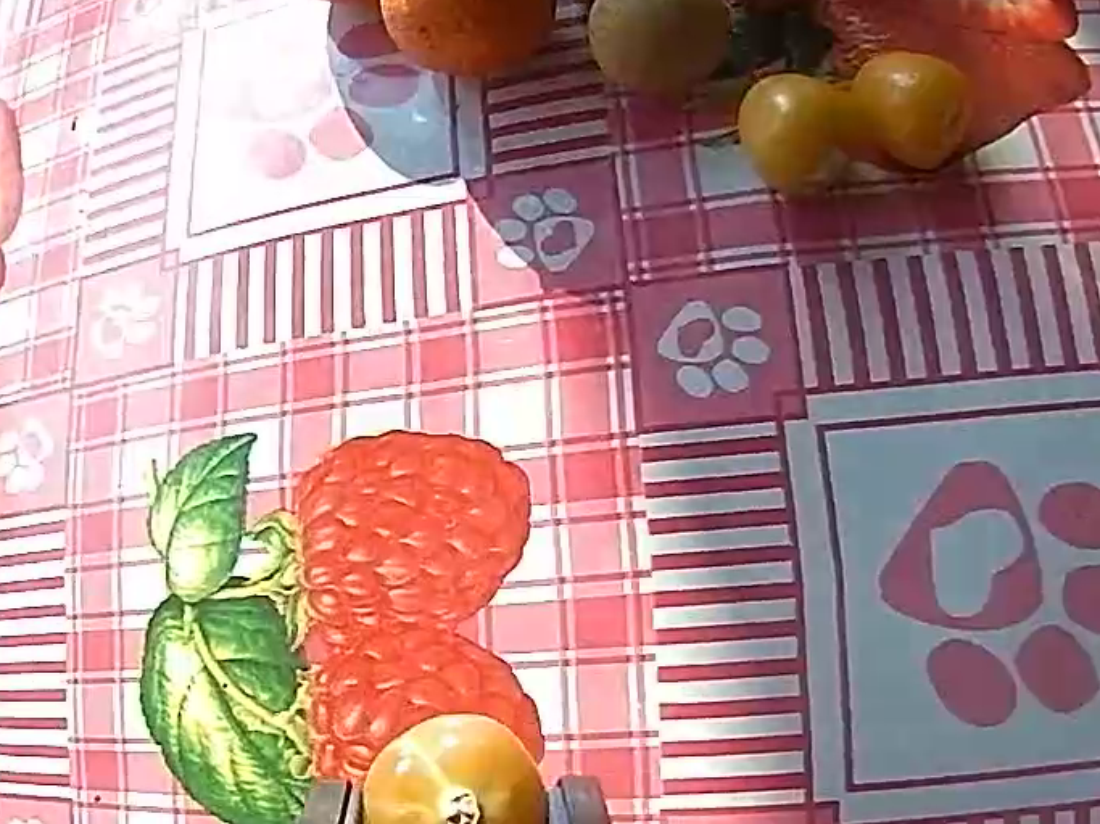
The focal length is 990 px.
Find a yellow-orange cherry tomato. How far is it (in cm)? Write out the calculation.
Pixel: (450, 787)
Opposite edges: (363, 806), (545, 806)
Size in pixels = 545 - 363 = 182 px
Real size: about 2.2 cm
Distance from the camera = focal length * real size / size in pixels = 990 * 2.2 / 182 = 12.0 cm
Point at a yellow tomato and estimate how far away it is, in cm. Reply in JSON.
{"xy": [915, 97], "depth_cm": 14.1}
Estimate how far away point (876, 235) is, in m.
0.16
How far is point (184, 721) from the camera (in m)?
0.19
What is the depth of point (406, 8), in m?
0.17
